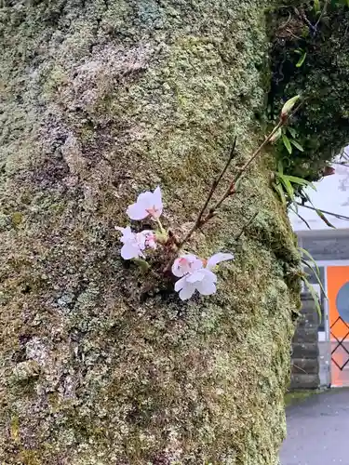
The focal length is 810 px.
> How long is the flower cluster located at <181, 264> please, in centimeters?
Around 9 cm long.
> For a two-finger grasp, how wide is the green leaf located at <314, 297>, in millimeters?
The green leaf located at <314, 297>: about 6 mm.
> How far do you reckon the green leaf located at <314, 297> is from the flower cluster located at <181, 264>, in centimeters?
It's about 31 cm.
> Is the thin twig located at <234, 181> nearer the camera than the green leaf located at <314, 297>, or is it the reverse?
The thin twig is closest.
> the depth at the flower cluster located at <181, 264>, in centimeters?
I'd say 62 cm.
